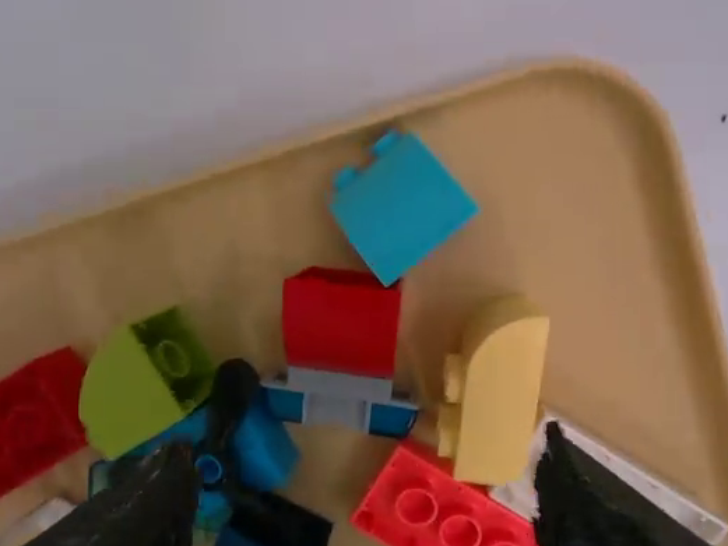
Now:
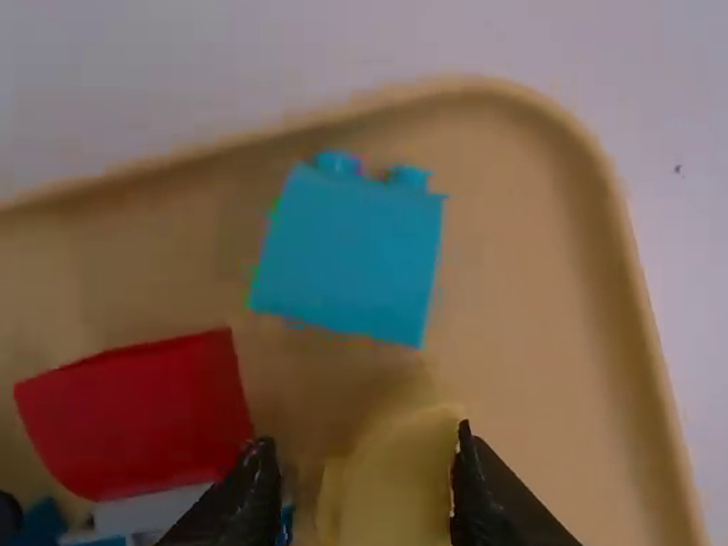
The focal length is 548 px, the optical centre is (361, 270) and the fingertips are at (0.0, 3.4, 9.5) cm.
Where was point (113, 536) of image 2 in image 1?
[297, 391]
